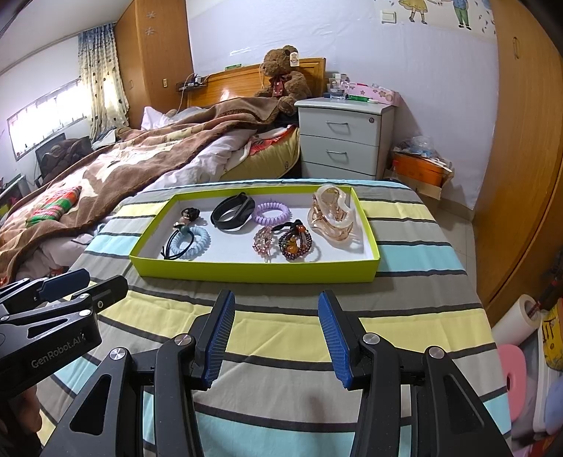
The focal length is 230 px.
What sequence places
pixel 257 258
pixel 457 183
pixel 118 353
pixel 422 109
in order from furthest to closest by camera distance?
pixel 457 183, pixel 422 109, pixel 257 258, pixel 118 353

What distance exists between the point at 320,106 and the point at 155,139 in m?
0.98

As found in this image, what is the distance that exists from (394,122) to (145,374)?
1.44m

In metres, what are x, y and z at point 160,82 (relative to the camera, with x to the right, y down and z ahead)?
(-1.125, -1.397, 1.602)

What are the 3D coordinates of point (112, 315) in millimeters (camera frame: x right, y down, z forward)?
(-194, 97, 193)

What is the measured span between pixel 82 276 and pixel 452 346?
0.35 meters

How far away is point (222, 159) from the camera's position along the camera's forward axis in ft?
2.53

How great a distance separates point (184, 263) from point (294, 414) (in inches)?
6.85

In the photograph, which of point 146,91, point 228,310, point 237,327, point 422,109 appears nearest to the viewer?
point 228,310

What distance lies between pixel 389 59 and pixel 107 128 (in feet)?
9.09

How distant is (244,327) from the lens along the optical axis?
0.19 m

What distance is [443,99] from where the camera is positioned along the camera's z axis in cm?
86.7

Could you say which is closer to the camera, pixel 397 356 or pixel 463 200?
pixel 397 356

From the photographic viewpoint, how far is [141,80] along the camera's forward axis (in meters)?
1.51

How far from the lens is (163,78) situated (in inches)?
62.86

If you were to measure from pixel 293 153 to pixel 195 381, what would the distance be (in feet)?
3.60

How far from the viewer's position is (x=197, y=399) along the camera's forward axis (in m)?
0.13

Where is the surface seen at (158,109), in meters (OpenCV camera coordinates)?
(-1.146, -1.135, 1.704)

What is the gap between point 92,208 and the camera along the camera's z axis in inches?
20.13

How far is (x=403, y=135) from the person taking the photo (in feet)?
3.67

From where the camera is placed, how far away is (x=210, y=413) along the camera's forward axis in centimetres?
12.4

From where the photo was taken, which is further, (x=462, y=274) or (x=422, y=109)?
(x=422, y=109)
